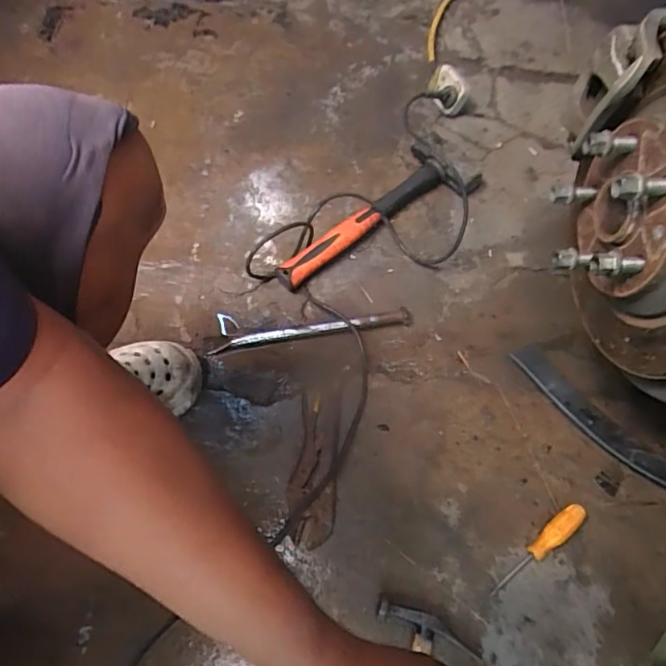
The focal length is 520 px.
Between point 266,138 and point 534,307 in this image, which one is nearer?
point 534,307

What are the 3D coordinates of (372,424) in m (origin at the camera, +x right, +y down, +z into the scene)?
(0.054, 0.127, 0.714)

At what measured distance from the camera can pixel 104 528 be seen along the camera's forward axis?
0.283 m

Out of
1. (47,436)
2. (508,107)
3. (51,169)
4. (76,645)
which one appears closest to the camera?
(47,436)

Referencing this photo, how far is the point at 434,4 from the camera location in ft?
3.835

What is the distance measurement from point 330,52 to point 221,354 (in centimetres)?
66.6

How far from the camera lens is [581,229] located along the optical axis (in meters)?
0.545

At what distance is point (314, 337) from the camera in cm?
78.8

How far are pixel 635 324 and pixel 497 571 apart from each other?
34.0 centimetres

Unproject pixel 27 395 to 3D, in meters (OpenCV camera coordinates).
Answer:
(-0.154, 0.032, 0.260)

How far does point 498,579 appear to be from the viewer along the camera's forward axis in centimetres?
62.8

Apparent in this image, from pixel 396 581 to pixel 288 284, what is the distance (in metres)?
0.443

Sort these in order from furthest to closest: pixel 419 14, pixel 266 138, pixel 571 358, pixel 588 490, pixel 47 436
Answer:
pixel 419 14 > pixel 266 138 > pixel 571 358 > pixel 588 490 > pixel 47 436

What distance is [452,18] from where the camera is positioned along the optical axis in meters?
1.145

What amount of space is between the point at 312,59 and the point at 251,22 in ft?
0.514

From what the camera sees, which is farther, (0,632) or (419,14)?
(419,14)

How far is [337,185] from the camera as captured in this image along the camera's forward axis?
902 mm

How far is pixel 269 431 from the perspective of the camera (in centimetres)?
70.6

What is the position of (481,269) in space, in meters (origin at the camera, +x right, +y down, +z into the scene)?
(0.243, -0.104, 0.858)

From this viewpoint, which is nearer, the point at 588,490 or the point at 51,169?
the point at 51,169

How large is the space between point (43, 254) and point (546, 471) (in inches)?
25.23

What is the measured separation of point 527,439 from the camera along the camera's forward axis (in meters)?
0.716

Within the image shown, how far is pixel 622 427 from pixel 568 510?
5.88 inches
